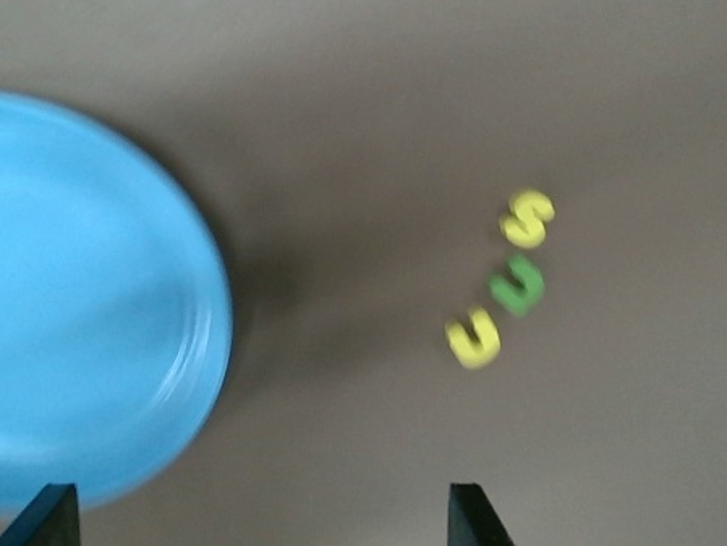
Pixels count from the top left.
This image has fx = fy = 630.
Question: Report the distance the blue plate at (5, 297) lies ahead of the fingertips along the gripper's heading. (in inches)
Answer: 4.8 inches

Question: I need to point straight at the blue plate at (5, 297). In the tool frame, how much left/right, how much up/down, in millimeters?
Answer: 125 millimeters left, 35 millimeters up

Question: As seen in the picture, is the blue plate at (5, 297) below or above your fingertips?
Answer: above

